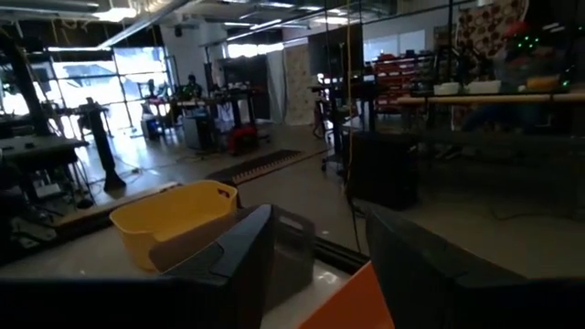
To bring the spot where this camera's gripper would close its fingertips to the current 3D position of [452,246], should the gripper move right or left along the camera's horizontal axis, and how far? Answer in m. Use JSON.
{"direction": "right", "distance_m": 0.028}

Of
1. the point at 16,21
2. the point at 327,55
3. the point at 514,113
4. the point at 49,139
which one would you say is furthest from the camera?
the point at 16,21

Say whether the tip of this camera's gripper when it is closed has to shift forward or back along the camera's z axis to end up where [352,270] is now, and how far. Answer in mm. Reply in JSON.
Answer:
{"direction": "forward", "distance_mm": 307}

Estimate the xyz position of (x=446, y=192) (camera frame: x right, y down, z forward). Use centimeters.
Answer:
(133.4, 22.7, 258.9)

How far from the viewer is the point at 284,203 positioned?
2588mm

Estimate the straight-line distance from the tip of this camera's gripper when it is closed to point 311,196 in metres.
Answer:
2.582

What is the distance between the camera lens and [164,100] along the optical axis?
189.40 inches

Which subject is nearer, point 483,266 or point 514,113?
point 483,266

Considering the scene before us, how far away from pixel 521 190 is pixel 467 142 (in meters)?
0.622

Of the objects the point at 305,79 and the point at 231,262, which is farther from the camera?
the point at 305,79

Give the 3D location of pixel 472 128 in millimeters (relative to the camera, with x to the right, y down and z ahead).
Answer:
(1747, -375, 2895)

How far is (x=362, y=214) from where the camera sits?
7.448ft

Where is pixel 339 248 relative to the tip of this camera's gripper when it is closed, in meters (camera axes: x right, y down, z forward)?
(0.058, 0.107, 0.345)

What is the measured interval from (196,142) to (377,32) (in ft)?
10.631

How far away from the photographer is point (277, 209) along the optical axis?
18.46 inches

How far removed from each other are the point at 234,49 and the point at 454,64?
3.591 m

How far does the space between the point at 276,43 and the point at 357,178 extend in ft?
12.094

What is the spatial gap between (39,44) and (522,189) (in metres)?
3.298

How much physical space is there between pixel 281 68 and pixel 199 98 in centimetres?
153.5

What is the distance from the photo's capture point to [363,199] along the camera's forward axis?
246.4cm

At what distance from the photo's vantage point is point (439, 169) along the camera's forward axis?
123.28 inches

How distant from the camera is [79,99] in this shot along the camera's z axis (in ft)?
14.441

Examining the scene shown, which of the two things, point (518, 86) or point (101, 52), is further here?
point (101, 52)

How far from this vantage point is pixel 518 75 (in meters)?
2.489

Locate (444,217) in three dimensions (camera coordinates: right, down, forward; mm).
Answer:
(1113, 375, 2186)

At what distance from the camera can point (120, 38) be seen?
451.5 cm

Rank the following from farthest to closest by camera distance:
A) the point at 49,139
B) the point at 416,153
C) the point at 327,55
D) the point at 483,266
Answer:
the point at 327,55 → the point at 416,153 → the point at 49,139 → the point at 483,266
